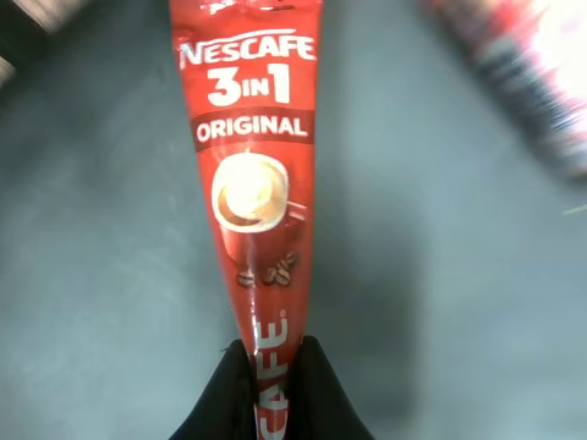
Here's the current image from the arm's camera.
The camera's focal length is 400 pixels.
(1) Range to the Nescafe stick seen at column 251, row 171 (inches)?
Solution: 3.2 in
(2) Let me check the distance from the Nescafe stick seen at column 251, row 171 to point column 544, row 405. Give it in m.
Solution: 0.113 m
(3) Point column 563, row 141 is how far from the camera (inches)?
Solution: 4.1 in
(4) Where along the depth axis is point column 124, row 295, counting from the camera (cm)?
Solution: 10.4 cm
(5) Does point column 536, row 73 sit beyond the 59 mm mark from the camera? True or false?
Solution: true
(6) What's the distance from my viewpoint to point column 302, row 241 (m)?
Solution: 0.084 m
